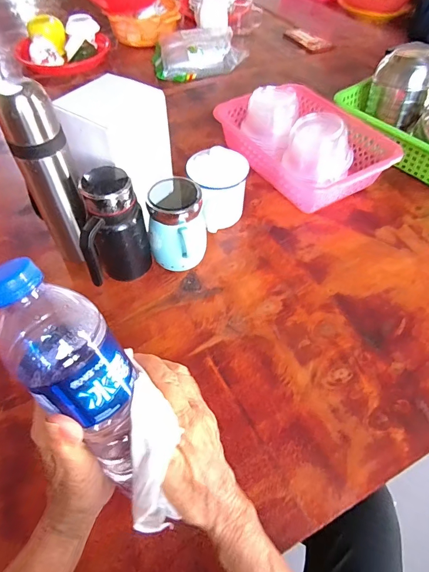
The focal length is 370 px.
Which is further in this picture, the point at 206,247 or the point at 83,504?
the point at 206,247

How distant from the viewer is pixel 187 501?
257mm

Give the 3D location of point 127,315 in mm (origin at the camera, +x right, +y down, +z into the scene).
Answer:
(-122, 41, 512)

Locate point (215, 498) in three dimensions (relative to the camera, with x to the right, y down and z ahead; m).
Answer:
(0.001, 0.154, 0.265)

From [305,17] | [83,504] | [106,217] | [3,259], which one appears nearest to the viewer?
[83,504]

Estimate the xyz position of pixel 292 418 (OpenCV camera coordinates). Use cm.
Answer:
(9.2, 15.5, 42.9)

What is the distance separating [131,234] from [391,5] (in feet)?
4.13

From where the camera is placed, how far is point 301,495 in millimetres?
382

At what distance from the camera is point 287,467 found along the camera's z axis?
0.40m

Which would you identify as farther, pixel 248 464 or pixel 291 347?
pixel 291 347

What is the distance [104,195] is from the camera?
1.423 ft

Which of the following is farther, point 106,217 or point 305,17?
point 305,17

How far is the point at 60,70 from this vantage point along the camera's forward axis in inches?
39.94

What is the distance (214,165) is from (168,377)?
36.3cm

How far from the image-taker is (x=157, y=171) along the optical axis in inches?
21.45

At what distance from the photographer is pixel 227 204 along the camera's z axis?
0.58 m

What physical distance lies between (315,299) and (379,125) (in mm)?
392

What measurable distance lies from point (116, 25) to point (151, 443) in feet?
3.99

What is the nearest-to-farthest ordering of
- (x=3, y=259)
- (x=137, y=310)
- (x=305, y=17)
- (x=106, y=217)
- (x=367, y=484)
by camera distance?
(x=367, y=484) < (x=106, y=217) < (x=137, y=310) < (x=3, y=259) < (x=305, y=17)

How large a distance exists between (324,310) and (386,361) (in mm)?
102

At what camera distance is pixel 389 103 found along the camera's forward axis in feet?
2.34

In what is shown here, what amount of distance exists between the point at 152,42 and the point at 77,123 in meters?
0.81

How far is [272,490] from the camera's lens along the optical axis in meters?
0.39
